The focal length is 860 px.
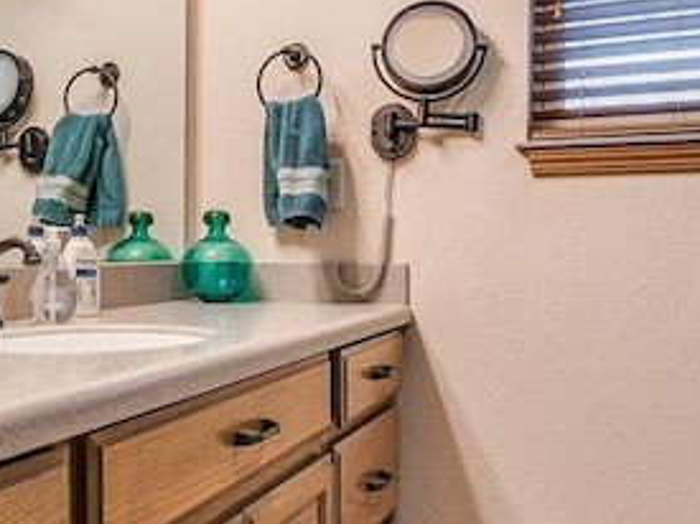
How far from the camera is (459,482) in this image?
2.01 m

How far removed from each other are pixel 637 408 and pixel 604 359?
4.5 inches

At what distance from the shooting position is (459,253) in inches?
78.4

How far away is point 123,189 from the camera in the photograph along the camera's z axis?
6.33 feet

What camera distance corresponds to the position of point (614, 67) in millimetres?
1923

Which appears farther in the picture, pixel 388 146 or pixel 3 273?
pixel 388 146

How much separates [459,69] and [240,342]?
95 centimetres

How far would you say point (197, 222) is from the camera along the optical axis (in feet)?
7.08

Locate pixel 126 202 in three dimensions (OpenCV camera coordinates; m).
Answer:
(-0.52, -0.14, 1.94)

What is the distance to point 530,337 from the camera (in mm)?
1955

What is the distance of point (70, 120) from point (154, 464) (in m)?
1.04

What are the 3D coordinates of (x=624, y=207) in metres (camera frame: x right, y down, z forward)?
(0.55, -0.11, 1.89)

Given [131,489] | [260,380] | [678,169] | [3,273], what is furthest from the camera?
[678,169]

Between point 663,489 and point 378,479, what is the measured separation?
0.58 m

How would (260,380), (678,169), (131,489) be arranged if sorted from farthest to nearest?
(678,169) → (260,380) → (131,489)

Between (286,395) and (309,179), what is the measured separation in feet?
2.46

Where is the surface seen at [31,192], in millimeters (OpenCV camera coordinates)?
(-620, -136, 1602)

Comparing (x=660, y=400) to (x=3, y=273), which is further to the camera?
(x=660, y=400)

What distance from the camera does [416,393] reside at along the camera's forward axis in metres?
2.03

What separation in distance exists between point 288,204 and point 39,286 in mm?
643

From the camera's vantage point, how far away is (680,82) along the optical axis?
6.17 feet

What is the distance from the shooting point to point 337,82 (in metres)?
2.06

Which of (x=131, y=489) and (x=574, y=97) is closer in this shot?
(x=131, y=489)
